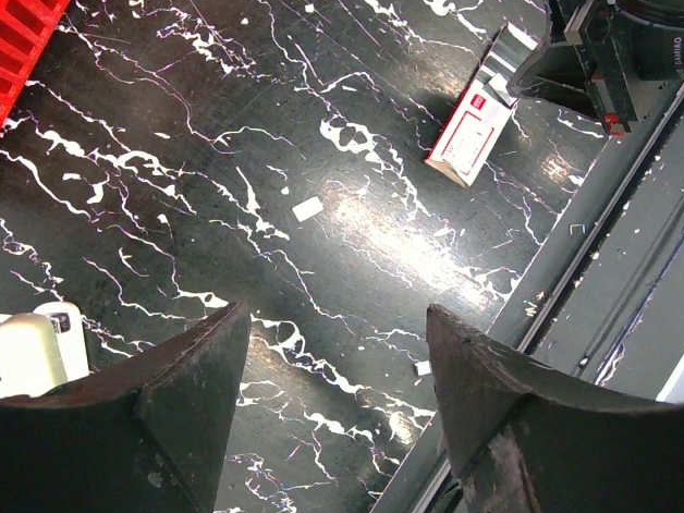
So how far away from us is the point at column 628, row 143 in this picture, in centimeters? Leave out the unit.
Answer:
35.8
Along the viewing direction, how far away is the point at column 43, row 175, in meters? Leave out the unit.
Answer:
0.294
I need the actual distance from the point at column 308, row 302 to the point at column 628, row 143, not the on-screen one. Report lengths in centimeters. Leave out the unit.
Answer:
30.1
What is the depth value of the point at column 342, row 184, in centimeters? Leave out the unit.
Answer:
32.3
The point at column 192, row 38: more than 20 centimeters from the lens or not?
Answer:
Yep.
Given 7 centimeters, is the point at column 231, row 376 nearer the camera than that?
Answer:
Nope.
